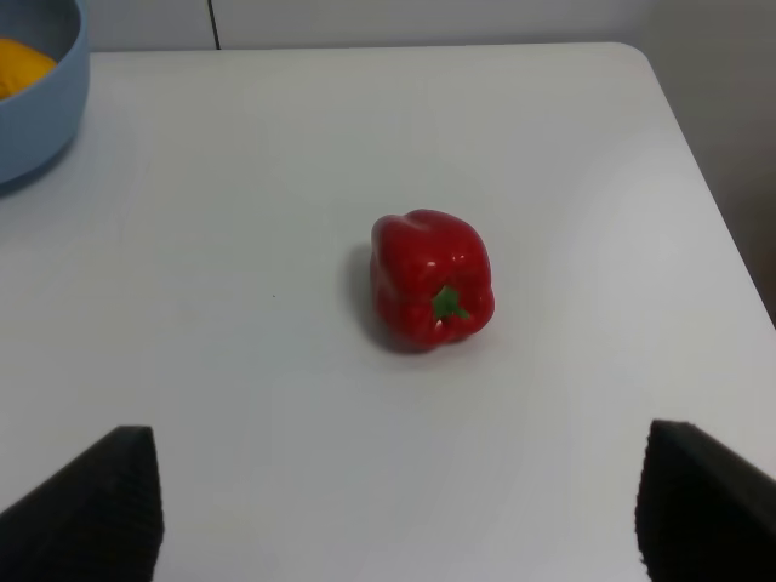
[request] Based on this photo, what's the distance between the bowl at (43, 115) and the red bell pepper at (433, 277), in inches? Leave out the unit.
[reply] 11.3
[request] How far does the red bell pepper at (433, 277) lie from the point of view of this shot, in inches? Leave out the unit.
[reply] 17.0
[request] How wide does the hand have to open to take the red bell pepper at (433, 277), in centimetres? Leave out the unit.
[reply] 7.4
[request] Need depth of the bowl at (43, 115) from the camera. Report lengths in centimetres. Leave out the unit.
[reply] 49.3
